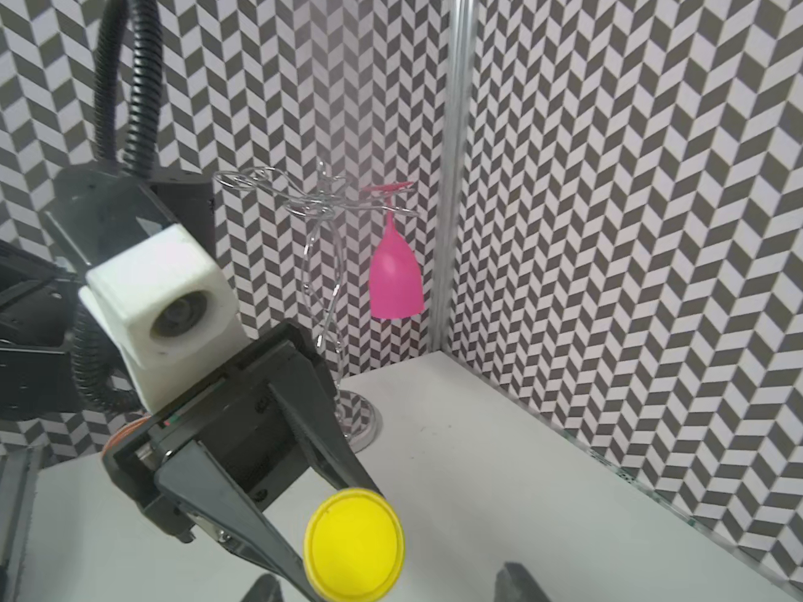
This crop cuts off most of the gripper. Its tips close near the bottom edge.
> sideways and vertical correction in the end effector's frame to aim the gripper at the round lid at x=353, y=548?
left: 0.008 m, down: 0.025 m
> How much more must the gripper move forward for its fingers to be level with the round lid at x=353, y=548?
about 0.031 m
